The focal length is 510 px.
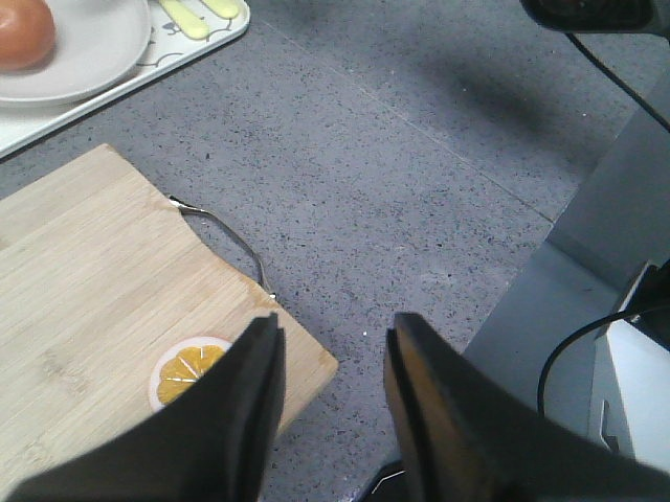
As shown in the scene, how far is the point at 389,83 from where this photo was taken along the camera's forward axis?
48.5cm

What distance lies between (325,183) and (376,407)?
6.93 inches

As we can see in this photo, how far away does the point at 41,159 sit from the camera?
1.272 ft

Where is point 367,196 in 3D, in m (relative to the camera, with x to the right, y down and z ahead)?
(0.026, -0.026, 0.412)

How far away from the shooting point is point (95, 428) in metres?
0.28

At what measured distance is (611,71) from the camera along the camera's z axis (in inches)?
21.26

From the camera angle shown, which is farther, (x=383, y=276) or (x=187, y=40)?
(x=187, y=40)

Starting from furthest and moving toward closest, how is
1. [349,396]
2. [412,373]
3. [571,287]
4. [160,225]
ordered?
[571,287], [160,225], [349,396], [412,373]

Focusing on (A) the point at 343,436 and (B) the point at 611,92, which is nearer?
(A) the point at 343,436

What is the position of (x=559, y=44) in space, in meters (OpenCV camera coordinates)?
(0.239, -0.196, 0.553)

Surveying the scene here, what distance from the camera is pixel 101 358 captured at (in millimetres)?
303

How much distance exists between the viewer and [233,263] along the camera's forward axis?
36.5cm

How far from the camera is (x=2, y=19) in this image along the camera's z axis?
14.91 inches

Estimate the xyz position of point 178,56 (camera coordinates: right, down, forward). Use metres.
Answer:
(-0.140, -0.152, 0.458)

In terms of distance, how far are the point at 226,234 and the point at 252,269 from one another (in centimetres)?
3.4

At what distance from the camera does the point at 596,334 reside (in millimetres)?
503

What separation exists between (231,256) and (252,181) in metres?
0.07

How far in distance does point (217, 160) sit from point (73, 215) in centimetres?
11.2

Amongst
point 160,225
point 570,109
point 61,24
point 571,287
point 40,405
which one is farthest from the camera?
point 571,287

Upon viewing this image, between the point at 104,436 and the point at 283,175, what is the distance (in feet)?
0.72

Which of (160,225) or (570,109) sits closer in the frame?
(160,225)

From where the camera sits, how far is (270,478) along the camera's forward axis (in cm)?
29.7

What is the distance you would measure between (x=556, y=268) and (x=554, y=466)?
1.51 meters
